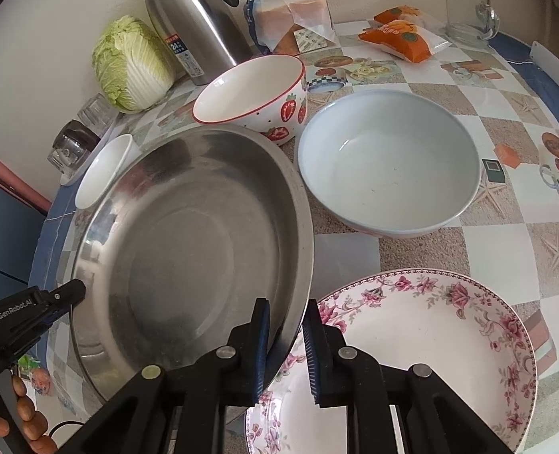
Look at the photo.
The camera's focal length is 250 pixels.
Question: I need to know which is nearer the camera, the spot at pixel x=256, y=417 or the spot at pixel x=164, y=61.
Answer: spot at pixel x=256, y=417

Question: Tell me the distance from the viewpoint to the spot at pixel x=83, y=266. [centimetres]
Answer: 18.6

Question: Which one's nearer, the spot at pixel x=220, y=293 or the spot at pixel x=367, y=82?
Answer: spot at pixel x=220, y=293

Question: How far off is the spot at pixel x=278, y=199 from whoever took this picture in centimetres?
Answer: 15.3

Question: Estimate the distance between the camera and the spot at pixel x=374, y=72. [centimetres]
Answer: 24.6

